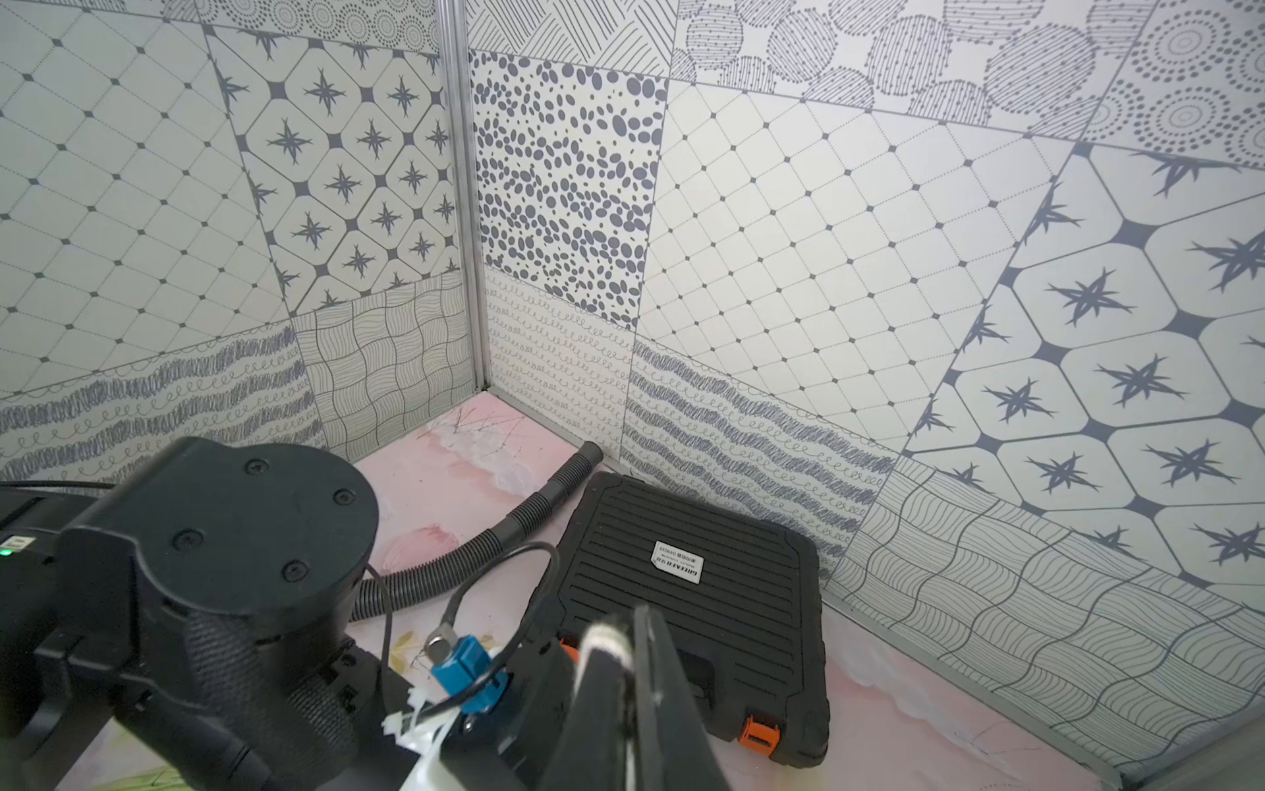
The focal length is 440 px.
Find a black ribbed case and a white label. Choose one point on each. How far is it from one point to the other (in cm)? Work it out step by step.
Black ribbed case: pixel (744, 619), depth ≈ 56.5 cm
White label: pixel (682, 564), depth ≈ 61.7 cm
Difference in the image plane ≈ 8.6 cm
Depth difference = 61.7 - 56.5 = 5.2 cm
Straight-line distance = √(difference in the image plane² + depth difference²) = √(8.6² + 5.2²) = 10.0 cm
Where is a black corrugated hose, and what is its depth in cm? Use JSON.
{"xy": [419, 583], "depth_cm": 59.4}
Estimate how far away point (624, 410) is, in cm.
82.9
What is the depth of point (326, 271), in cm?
69.2
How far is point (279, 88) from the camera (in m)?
0.564
